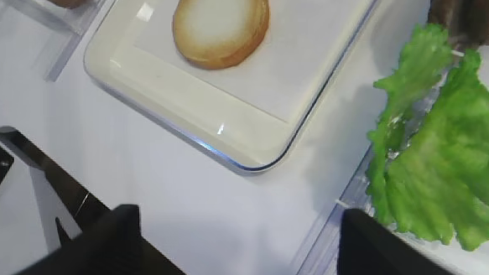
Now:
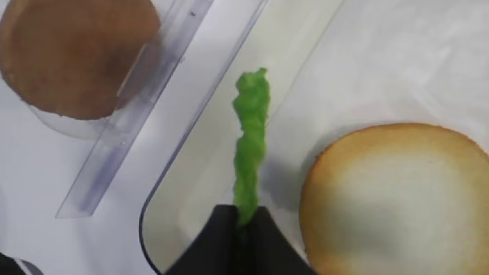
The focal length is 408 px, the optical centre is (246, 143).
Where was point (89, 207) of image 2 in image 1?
[53, 76]
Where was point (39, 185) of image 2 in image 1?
[20, 75]
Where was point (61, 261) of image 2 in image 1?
[31, 115]
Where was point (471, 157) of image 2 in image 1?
out of view
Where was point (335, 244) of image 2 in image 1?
[187, 30]
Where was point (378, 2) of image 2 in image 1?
out of view
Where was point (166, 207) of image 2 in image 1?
[101, 49]
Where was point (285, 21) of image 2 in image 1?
out of view
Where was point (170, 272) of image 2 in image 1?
on the gripper
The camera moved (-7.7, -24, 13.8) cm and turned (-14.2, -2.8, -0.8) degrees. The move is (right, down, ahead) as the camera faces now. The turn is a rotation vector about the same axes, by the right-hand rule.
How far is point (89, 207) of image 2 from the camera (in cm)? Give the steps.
Same point in image 1: (53, 76)
Lens distortion: small
Without the rotation = (53, 76) rotated by (14.2, 2.8, 0.8) degrees = (65, -35)
Shift in y = -35 − 207 = -242 px
Pixels from centre = -35 − 143 = -178 px
Depth = (focal length × move down − pixels from centre × move ahead) ÷ shift = (408 × (-24) − (-178) × 13.8) ÷ (-242) = (-9792 − (-2456.4)) ÷ (-242) = -7335.6 ÷ (-242) = 30.3 cm
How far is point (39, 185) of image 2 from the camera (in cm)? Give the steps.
Same point in image 1: (20, 75)
Lens distortion: small
Without the rotation = (20, 75) rotated by (14.2, 2.8, 0.8) degrees = (31, -36)
Shift in y = -36 − 185 = -221 px
Pixels from centre = -36 − 143 = -179 px
Depth = (focal length × move down − pixels from centre × move ahead) ÷ shift = (408 × (-24) − (-179) × 13.8) ÷ (-221) = (-9792 − (-2470.2)) ÷ (-221) = -7321.8 ÷ (-221) = 33.1 cm
